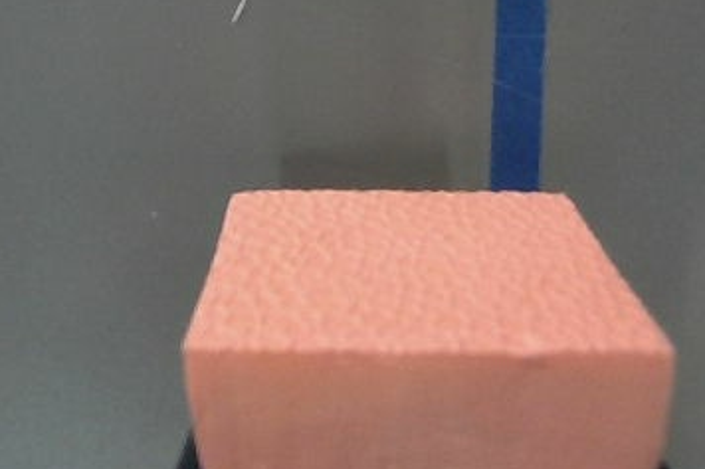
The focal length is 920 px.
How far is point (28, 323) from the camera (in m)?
0.19
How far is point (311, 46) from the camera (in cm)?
18.2
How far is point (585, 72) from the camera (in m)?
0.18
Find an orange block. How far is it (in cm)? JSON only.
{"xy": [432, 373], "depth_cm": 11.5}
